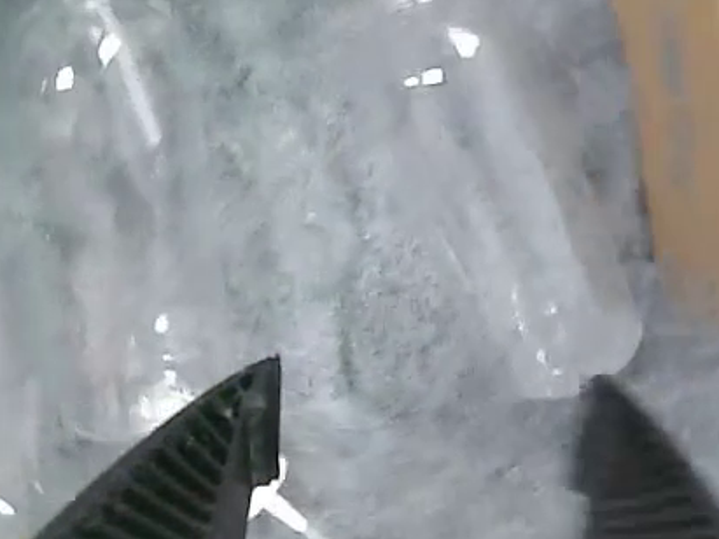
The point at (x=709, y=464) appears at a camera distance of 0.25m.
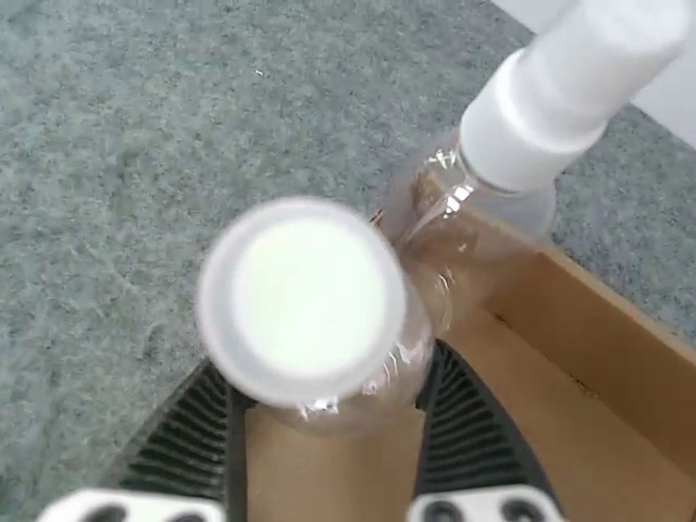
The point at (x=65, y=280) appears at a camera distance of 0.19m.
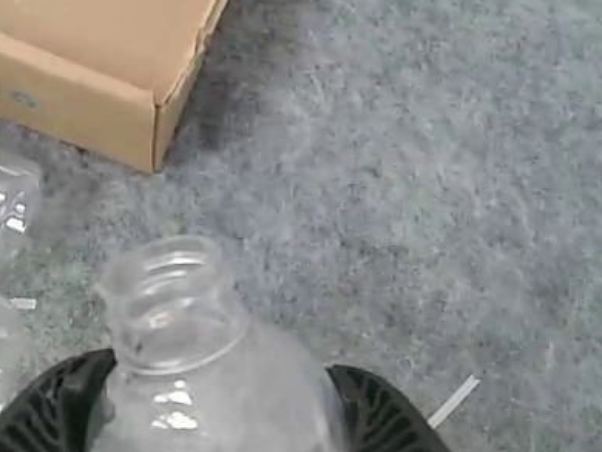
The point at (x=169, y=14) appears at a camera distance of 0.23m.
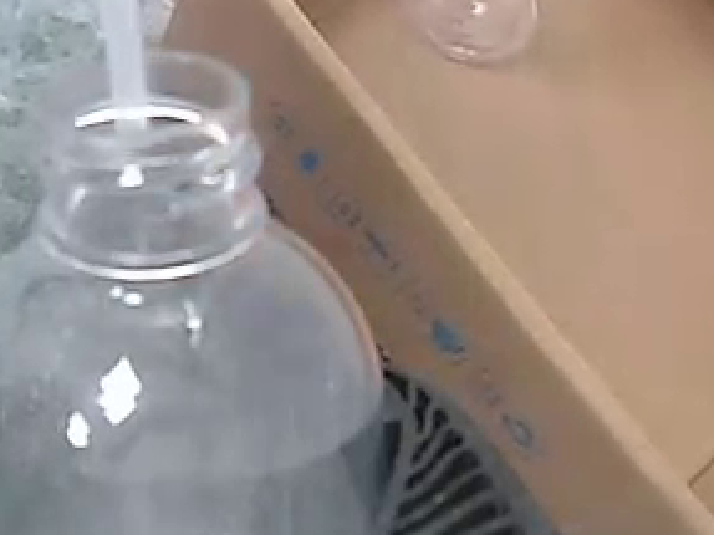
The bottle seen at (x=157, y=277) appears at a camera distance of 0.11m.
